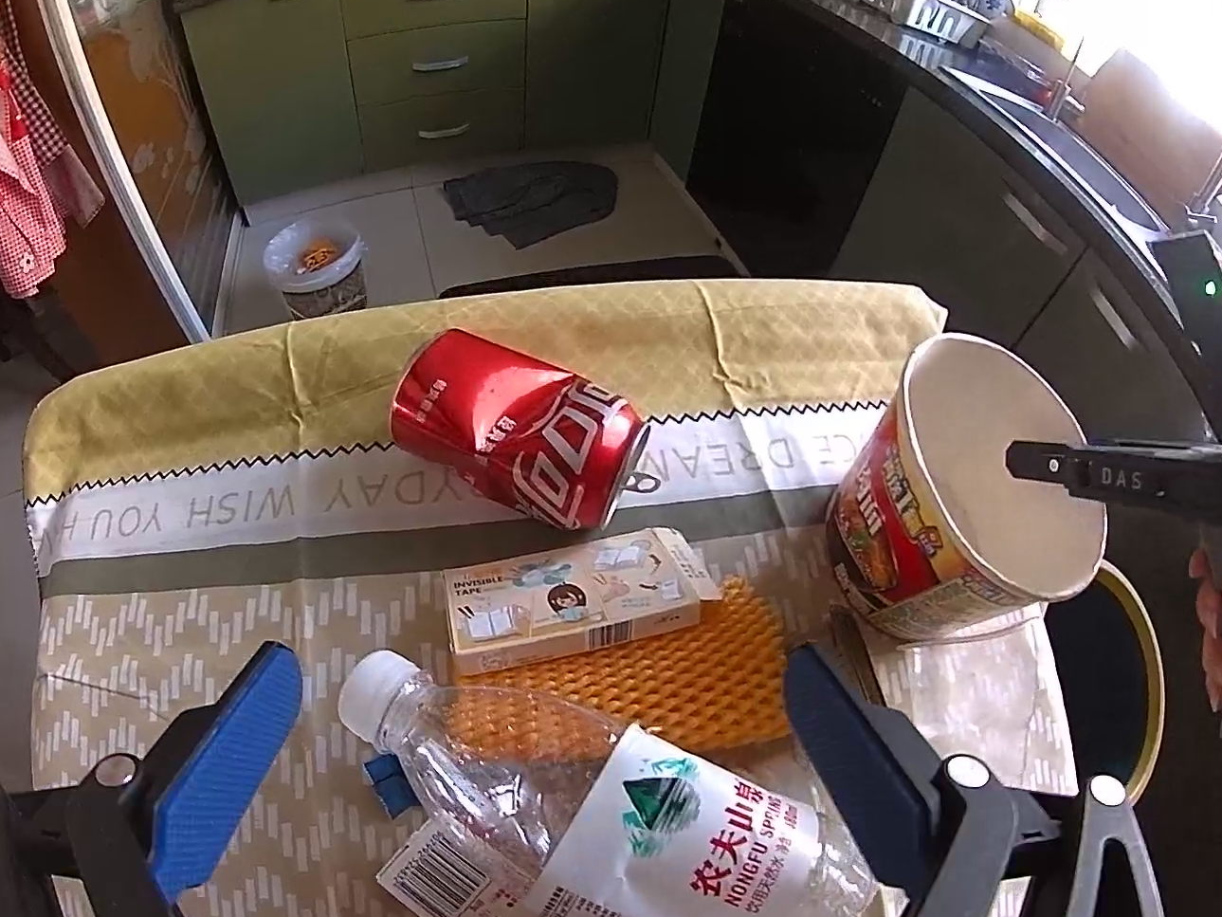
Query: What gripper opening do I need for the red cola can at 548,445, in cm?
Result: 6.7 cm
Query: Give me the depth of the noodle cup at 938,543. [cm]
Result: 18.4 cm
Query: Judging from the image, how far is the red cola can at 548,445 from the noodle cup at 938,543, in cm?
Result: 16.2 cm
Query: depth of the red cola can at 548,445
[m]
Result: 0.237 m
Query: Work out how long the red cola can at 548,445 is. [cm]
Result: 10.6 cm
